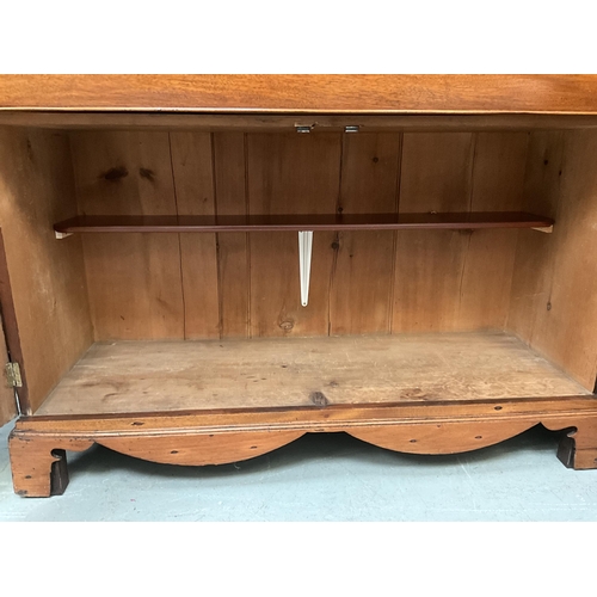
Give the true size of the light colored pine board at (x=306, y=375) along its longest axis. In cm, please. Answer in JSON. -> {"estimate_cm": 112}
What's the distance to the light colored pine board at (x=306, y=375) from the camera position? In cm, please. Answer in JSON. -> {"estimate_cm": 166}
